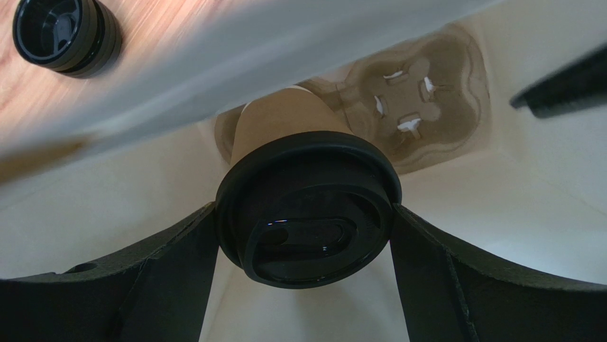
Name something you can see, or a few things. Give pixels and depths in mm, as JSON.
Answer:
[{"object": "takeout coffee", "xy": [285, 118], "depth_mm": 155}]

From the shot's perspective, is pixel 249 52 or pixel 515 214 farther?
pixel 249 52

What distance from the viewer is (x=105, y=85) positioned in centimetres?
35.6

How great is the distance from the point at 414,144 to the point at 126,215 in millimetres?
323

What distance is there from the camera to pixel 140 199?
0.346m

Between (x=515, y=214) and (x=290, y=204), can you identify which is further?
(x=515, y=214)

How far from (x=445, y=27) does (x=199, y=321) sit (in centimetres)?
31.0

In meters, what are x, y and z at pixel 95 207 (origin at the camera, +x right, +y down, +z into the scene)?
(-0.249, 0.039, 0.356)

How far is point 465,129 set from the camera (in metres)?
0.284

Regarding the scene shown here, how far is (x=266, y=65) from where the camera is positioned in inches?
12.61

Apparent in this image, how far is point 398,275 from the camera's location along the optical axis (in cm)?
13.1

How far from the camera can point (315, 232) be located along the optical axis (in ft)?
0.439

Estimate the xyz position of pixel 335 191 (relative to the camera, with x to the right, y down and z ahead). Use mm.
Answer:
(11, 7, 120)

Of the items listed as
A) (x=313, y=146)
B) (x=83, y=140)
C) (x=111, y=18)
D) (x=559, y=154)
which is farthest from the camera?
(x=83, y=140)

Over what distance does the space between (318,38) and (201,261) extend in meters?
0.263

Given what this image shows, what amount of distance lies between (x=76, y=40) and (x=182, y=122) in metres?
0.120

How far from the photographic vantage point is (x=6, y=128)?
38.2cm

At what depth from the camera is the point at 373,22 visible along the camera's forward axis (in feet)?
0.987
